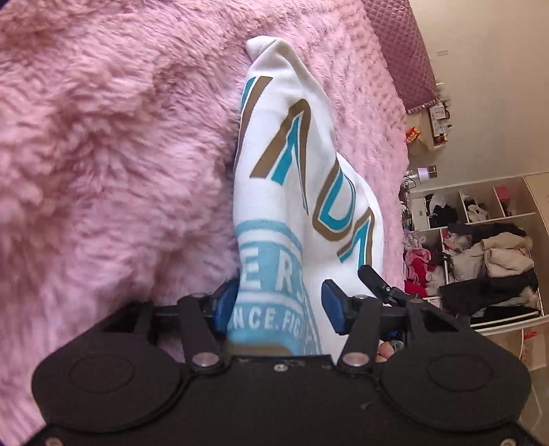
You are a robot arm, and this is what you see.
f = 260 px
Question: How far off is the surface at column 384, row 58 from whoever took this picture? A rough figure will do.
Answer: Its depth is about 1.44 meters.

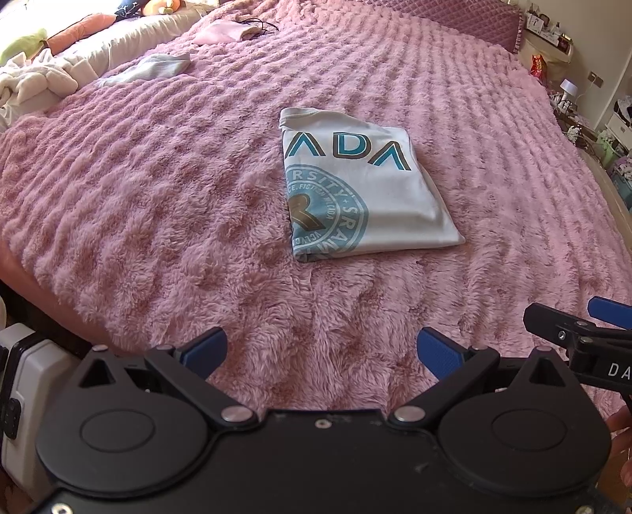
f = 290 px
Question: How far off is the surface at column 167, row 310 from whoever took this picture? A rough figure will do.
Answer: Its depth is about 0.32 meters.

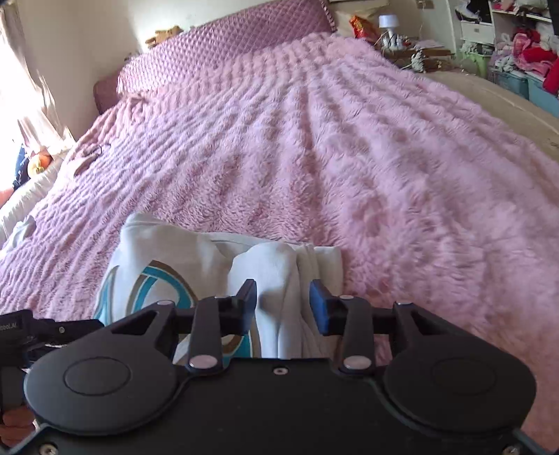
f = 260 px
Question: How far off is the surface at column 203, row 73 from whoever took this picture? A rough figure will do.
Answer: Its depth is about 1.51 meters.

